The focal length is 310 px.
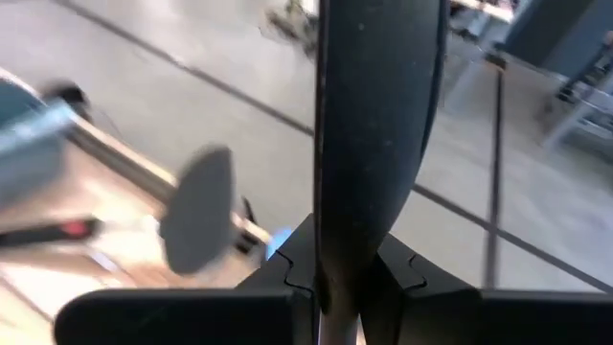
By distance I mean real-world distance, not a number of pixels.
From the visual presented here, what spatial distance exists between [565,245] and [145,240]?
7.625 ft

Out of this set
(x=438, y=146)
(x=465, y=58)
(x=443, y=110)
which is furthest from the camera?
(x=443, y=110)

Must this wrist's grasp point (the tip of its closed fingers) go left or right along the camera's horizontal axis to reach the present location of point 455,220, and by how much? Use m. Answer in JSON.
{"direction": "right", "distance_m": 0.838}

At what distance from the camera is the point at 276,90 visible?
7.567 feet

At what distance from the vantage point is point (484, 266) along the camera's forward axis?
1591mm

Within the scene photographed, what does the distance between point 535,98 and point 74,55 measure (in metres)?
4.253

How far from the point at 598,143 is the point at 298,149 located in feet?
9.103

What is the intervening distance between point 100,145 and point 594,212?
9.521ft

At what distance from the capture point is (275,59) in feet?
8.643

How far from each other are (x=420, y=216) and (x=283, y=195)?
770 millimetres

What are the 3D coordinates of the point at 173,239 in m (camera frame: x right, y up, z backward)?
(-0.130, -0.064, -0.303)

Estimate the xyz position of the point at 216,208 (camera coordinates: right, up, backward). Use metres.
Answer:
(-0.083, -0.032, -0.287)

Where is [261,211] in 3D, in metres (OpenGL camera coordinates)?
(-0.221, -0.185, -1.530)

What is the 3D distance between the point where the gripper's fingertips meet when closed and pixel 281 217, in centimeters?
143.9

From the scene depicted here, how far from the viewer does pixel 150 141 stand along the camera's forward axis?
1671 millimetres

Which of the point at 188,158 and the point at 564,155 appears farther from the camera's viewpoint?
the point at 564,155

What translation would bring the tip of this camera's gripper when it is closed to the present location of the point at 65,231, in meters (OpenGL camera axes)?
(-0.255, -0.040, -0.204)

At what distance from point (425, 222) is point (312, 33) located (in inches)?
91.26

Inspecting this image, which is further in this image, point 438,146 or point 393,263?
point 438,146

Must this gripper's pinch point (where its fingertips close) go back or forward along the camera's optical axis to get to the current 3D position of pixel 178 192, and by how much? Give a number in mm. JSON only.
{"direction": "forward", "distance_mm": 224}

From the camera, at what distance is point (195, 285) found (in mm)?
358

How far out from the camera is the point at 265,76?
2.410 metres

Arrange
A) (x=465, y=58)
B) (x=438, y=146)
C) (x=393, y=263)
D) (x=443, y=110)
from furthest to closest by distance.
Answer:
(x=443, y=110), (x=465, y=58), (x=438, y=146), (x=393, y=263)

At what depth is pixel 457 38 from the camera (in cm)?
242.3

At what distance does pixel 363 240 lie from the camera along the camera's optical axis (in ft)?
0.214

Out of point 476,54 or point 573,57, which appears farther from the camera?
point 573,57

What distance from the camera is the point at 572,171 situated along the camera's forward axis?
2492 mm
